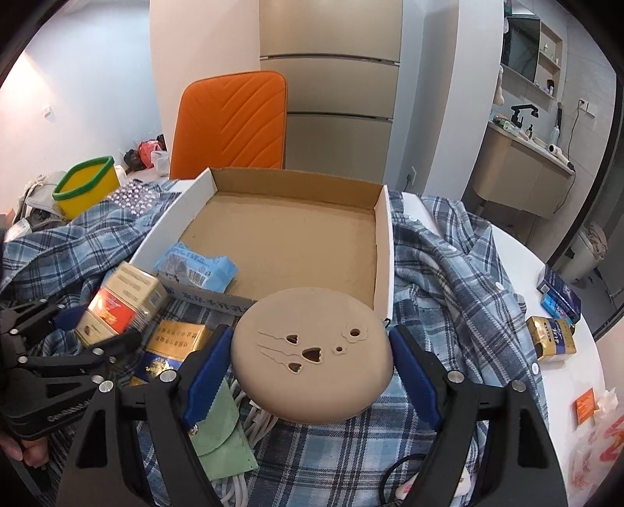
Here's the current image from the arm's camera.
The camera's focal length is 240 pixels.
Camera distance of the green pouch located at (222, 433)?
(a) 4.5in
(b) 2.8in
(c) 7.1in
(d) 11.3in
a
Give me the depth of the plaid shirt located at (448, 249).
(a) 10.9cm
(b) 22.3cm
b
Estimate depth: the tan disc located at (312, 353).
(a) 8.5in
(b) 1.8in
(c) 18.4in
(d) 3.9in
d
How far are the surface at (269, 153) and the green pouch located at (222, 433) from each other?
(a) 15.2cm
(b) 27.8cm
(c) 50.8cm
c
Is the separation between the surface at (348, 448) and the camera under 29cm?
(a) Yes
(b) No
a
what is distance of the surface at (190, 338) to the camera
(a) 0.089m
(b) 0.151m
b
